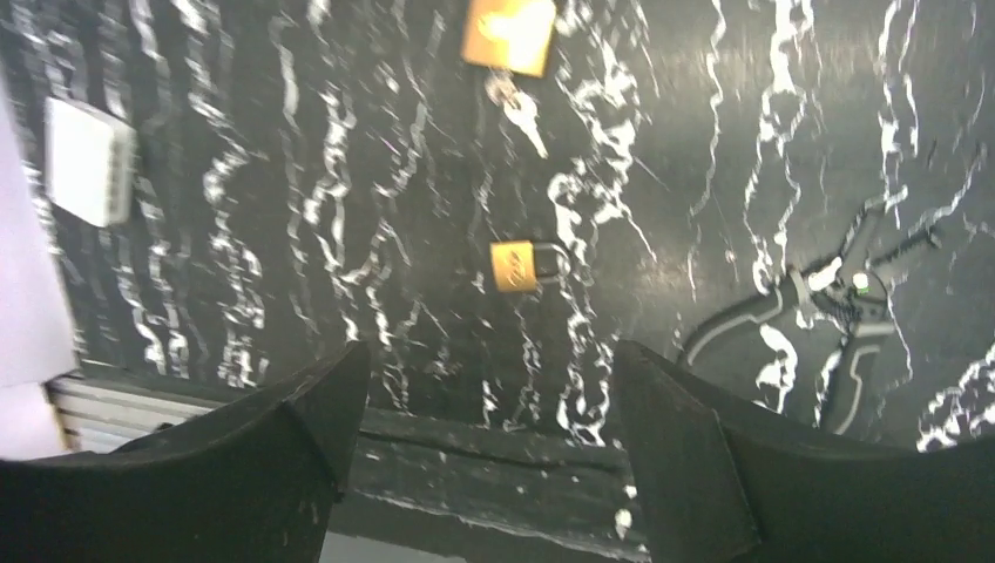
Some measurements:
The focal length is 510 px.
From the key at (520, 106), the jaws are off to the left as seen in the photo.
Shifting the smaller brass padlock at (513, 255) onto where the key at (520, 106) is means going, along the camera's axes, 0.4 cm right, 10.3 cm up and 2.3 cm back.
